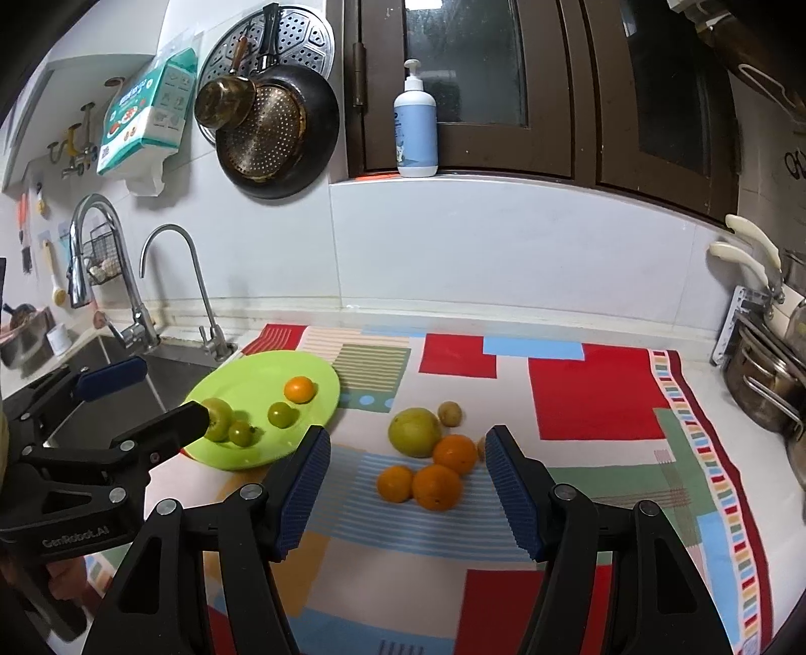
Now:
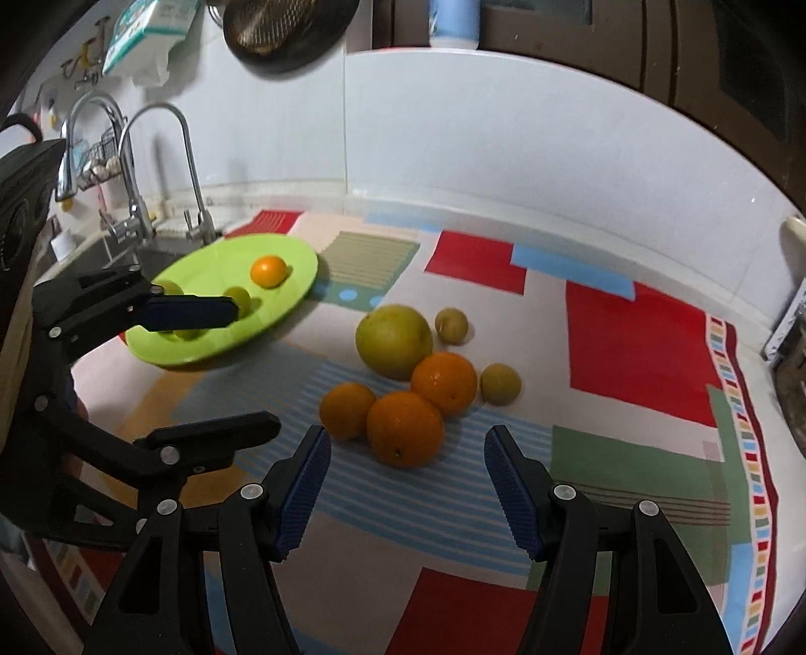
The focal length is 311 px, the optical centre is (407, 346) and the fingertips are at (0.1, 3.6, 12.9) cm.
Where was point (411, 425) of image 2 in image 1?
[442, 483]
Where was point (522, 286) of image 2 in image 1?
[495, 370]
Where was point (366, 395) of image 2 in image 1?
[407, 472]
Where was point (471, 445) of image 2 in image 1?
[480, 490]
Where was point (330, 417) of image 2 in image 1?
[386, 491]
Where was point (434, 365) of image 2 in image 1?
[447, 445]
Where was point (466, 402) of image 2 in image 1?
[471, 464]
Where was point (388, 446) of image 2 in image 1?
[430, 499]
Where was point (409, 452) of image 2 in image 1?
[444, 500]
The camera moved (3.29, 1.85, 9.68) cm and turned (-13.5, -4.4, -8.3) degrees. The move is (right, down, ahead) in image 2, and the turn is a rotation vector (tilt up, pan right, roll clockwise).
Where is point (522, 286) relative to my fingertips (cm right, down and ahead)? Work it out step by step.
In image 1: (495, 370)
Lens distortion: too large to triangulate
Estimated depth ≈ 30.5 cm
Right of the camera ≈ 12.0 cm
Down from the camera ≈ -6.3 cm
From the fingertips = (right, down, depth) - fingertips = (12.0, -6.3, 30.5) - (0.1, 3.6, 12.9) = (11.9, -9.9, 17.6) cm
Between the fingers? no
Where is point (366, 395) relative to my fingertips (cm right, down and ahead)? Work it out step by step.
In image 1: (407, 472)
Lens distortion: small
With the camera's turn undone = (407, 472) rotated by (13.5, 4.4, 8.3) degrees = (418, 394)
Parallax in x = 418 - 366 = 52 px
Pixels from centre = 418 - 407 = 11 px
Depth = (focal length * move right - pixels from centre * move ahead) / parallax = (311 * 3.29 - 11 * 9.68) / 52 = (1023.19 - 106.48) / 52 = 916.71 / 52 = 17.6 cm
Right of the camera = (x - centre x) * depth / focal length = (366 - 407) * 17.6 / 311 = -2.3 cm
Down from the camera = (y - centre y) * depth / focal length = (395 - 346) * 17.6 / 311 = 2.8 cm
From the fingertips = (right, down, depth) - fingertips = (-2.3, 2.8, 17.6) - (0.1, 3.6, 12.9) = (-2.4, -0.8, 4.7) cm
Between the fingers? no
